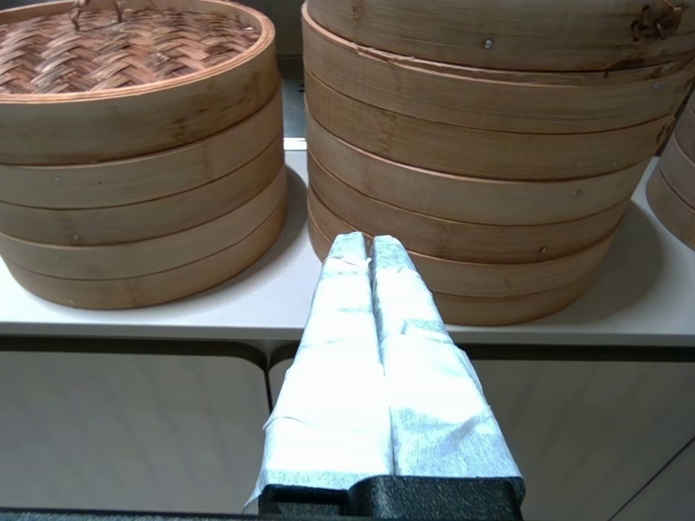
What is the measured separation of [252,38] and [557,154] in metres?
0.245

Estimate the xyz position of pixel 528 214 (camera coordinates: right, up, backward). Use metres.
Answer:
(0.120, 0.030, -0.317)

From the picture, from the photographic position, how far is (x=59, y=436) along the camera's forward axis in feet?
1.580

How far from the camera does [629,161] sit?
12.14 inches

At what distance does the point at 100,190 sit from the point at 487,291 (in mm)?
287

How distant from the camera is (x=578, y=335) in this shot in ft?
1.257

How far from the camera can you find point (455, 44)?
0.255 m

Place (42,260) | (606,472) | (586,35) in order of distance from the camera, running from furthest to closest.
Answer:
1. (606,472)
2. (42,260)
3. (586,35)

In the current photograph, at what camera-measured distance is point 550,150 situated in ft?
0.937

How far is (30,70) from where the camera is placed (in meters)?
0.321

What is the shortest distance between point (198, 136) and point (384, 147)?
126 mm

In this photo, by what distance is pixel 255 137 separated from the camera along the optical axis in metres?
0.358

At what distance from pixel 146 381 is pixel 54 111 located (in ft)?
0.797

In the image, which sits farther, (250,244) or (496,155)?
(250,244)

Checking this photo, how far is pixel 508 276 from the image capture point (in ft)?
1.158

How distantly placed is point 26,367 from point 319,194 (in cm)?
30.0

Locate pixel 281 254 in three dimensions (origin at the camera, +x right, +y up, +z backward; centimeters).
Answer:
(-6.2, 0.5, -43.1)

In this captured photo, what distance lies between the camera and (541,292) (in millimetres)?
371

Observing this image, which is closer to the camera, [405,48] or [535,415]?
[405,48]

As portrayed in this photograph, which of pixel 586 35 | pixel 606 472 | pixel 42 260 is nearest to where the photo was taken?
pixel 586 35

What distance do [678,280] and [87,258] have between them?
50.0cm

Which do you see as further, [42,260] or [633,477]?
[633,477]

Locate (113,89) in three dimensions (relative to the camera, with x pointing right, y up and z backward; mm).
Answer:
(-143, 104, -279)
